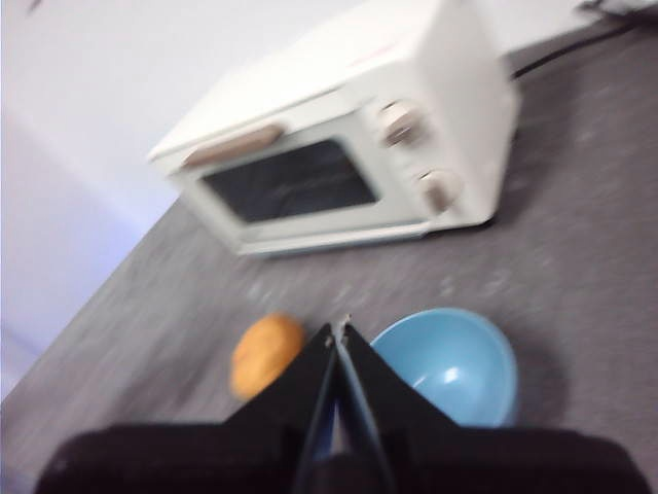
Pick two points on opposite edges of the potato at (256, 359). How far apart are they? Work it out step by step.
Real span ≈ 9.0 cm
Opposite edges: (230, 385), (297, 319)
Span in pixels = sqrt((297 - 230)^2 + (385 - 319)^2) = 94 px
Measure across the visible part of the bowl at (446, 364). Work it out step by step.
Real span ≈ 10.7 cm
Opposite edges: (405, 317), (516, 407)
Span in pixels = sqrt((516 - 405)^2 + (407 - 317)^2) = 143 px
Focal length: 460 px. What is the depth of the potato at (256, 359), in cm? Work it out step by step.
Depth = focal length * real span / span in pixels = 460 * 9.0 / 94 = 44.0 cm
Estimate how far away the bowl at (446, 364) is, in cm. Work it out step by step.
Depth = focal length * real span / span in pixels = 460 * 10.7 / 143 = 34.4 cm
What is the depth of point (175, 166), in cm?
54.2
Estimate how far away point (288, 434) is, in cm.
6.4
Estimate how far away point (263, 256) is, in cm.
65.9
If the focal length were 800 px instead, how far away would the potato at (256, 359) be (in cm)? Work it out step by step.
Depth = focal length * real span / span in pixels = 800 * 9.0 / 94 = 76.6 cm
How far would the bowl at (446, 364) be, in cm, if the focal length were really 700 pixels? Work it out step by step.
Depth = focal length * real span / span in pixels = 700 * 10.7 / 143 = 52.4 cm
